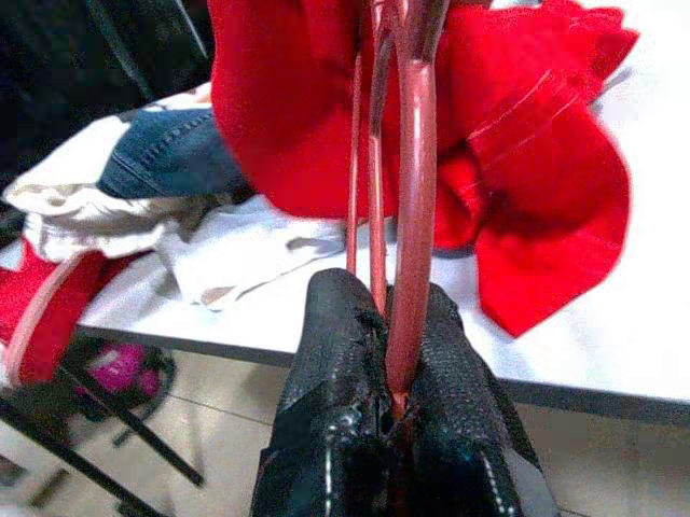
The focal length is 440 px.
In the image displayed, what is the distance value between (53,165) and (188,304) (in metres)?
0.225

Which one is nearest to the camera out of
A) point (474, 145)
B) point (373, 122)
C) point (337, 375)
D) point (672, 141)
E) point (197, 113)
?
point (337, 375)

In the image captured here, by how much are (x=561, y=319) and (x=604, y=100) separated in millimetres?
224

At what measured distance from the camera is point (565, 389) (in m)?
0.171

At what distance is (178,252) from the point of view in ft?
1.202

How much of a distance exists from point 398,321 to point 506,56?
0.170 metres

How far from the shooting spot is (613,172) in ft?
0.629

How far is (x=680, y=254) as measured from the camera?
0.635ft

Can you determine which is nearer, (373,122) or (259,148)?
(373,122)

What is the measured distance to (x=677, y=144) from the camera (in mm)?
254

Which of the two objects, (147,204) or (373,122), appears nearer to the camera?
(373,122)

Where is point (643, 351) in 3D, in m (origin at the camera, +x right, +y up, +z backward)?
(0.118, -0.039, -0.169)

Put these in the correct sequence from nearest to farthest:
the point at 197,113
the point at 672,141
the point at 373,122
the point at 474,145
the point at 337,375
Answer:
1. the point at 337,375
2. the point at 373,122
3. the point at 474,145
4. the point at 672,141
5. the point at 197,113

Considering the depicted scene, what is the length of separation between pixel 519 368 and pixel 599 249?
74mm

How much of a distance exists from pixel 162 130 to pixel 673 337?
1.195 feet

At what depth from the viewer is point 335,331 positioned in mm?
67

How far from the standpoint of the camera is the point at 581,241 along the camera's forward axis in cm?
21.2

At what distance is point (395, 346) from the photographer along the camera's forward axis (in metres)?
0.063

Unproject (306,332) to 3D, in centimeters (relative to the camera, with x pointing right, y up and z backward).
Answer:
(-0.6, -1.3, -7.0)

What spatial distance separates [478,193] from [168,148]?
0.257 metres

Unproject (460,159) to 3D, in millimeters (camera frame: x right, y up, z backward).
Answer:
(63, 49, -233)

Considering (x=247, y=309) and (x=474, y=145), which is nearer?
(x=474, y=145)

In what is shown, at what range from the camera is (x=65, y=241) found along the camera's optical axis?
43.4 cm
